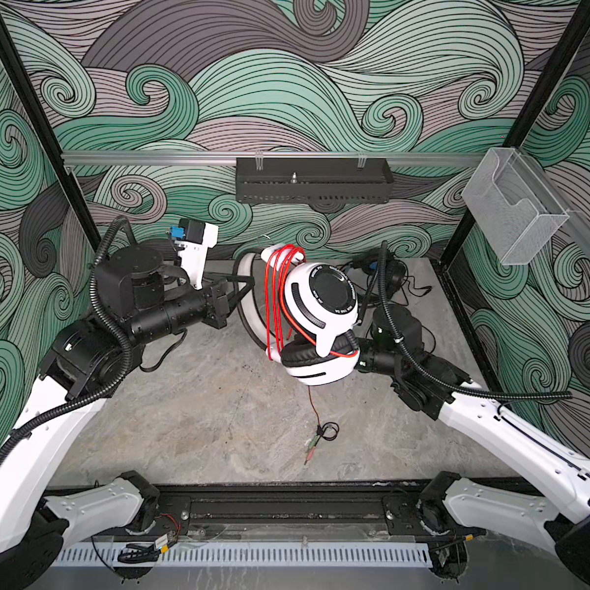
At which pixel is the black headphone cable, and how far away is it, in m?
(429, 288), 1.176 m
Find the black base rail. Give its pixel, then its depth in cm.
(399, 507), 75.1 cm
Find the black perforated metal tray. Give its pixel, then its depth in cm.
(334, 181), 98.9 cm
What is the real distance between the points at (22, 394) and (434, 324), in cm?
113.4
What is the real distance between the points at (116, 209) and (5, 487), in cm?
92.0
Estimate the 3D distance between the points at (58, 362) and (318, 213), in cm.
94.1
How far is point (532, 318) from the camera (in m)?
0.903
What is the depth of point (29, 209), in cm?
88.1
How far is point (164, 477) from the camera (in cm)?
80.3
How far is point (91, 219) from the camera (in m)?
1.142
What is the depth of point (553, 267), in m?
0.837
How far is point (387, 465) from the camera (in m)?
0.823
